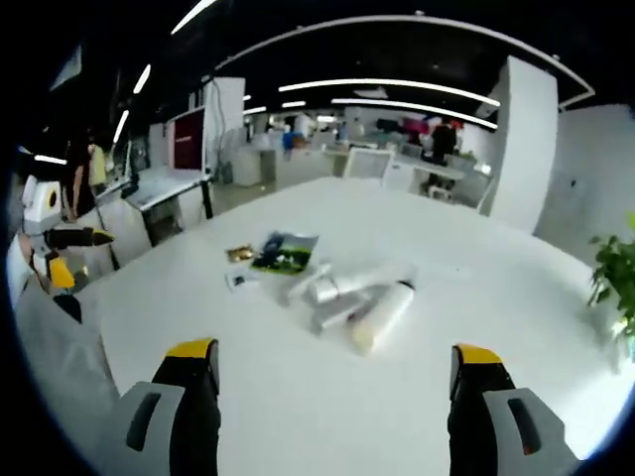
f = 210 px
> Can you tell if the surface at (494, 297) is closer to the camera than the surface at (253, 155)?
yes
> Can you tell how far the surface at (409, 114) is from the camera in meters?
3.72m
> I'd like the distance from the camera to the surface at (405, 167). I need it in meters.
2.10m
